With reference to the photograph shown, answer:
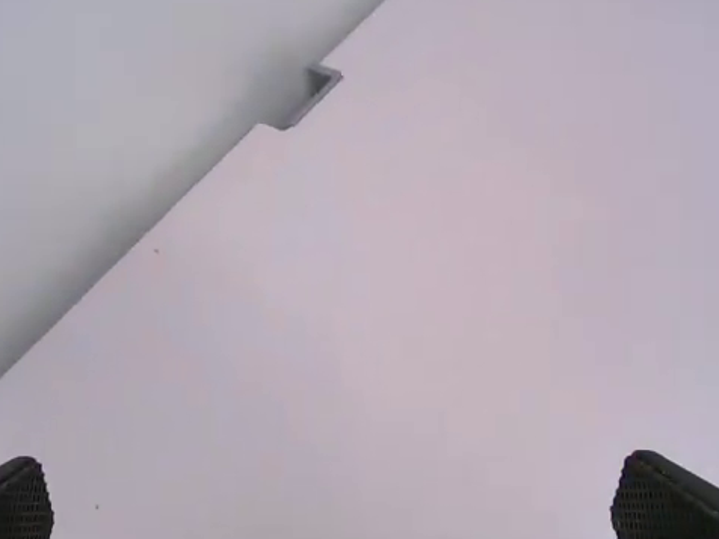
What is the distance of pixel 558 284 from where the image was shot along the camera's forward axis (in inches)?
11.73

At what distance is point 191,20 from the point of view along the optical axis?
0.390 m

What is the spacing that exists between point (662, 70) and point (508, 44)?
100 millimetres

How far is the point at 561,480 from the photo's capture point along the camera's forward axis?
248mm

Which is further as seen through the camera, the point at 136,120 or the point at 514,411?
the point at 136,120

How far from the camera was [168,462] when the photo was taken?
304 mm

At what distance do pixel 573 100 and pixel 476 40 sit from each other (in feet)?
0.311

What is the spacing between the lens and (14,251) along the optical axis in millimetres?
369

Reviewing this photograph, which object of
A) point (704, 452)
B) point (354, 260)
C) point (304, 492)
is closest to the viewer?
point (704, 452)

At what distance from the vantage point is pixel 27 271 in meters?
0.381

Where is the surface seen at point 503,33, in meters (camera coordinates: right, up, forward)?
(0.100, 0.164, 0.414)

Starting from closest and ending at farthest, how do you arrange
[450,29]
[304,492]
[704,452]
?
[704,452], [304,492], [450,29]

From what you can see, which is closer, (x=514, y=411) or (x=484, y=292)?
(x=514, y=411)

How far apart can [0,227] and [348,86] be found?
25.4cm

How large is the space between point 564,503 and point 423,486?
0.191 feet

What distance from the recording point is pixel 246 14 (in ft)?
1.373

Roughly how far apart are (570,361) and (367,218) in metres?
0.144

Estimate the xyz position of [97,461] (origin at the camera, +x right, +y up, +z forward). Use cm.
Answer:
(-14.5, -10.6, 31.6)

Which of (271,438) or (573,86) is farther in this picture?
(573,86)

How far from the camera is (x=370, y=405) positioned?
0.952 feet

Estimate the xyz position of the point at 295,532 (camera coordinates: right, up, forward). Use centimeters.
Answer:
(-3.0, -12.0, 26.6)

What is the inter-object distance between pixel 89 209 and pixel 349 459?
0.252m

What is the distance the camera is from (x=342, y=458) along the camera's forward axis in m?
0.280
